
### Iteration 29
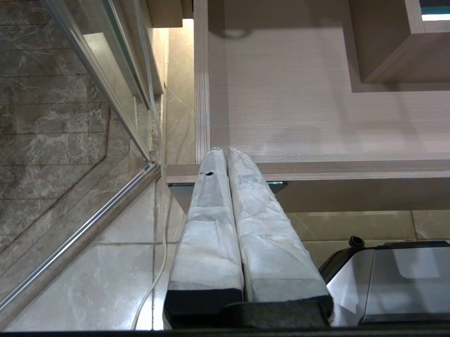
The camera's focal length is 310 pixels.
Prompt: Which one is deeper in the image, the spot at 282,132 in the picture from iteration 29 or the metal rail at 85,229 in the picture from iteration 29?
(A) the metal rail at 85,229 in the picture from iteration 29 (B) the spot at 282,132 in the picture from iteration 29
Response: (A)


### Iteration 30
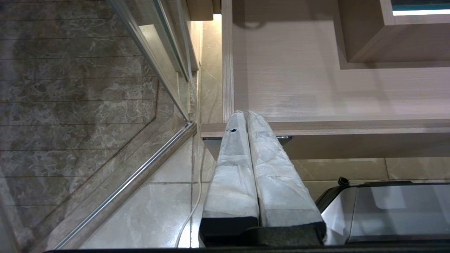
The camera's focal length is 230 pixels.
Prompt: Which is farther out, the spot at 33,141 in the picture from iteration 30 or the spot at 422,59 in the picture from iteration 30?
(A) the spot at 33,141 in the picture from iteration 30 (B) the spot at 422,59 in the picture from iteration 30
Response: (A)


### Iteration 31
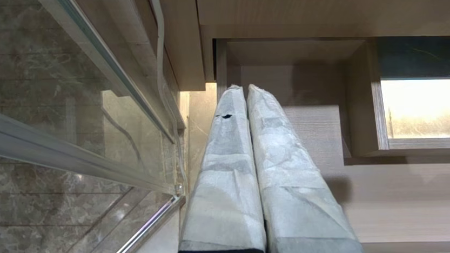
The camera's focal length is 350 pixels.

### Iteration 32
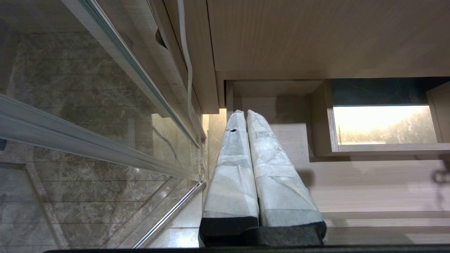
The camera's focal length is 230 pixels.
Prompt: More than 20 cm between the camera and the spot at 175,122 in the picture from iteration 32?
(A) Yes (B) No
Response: (A)

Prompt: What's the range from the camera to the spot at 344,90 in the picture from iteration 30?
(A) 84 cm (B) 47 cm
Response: (B)

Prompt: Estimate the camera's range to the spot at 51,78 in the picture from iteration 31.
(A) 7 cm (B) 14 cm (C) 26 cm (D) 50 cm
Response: (C)

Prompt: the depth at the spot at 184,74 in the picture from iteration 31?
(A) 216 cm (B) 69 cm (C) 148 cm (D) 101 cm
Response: (B)

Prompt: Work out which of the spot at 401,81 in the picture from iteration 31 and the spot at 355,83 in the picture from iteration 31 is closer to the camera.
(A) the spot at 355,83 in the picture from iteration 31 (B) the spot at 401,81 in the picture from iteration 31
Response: (A)

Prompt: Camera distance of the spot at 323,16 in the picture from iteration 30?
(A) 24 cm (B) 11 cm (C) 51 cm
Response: (C)

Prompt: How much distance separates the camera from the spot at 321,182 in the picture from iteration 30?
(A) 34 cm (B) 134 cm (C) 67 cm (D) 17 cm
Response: (C)

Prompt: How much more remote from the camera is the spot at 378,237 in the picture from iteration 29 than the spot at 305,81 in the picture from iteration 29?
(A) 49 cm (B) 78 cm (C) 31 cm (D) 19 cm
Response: (D)

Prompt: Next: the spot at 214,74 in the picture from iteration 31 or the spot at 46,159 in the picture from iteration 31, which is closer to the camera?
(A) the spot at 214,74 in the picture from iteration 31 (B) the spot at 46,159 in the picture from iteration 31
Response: (B)

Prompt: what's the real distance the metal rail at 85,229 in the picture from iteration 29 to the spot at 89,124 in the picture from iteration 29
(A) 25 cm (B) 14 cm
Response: (A)

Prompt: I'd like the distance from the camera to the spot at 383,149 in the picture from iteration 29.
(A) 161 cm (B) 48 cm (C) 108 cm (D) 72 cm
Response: (B)

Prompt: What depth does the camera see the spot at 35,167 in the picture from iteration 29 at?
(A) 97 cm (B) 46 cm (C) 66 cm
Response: (C)

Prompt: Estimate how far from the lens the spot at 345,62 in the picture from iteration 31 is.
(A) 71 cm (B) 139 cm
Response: (A)

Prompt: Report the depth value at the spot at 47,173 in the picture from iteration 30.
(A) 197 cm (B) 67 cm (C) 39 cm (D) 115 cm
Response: (B)

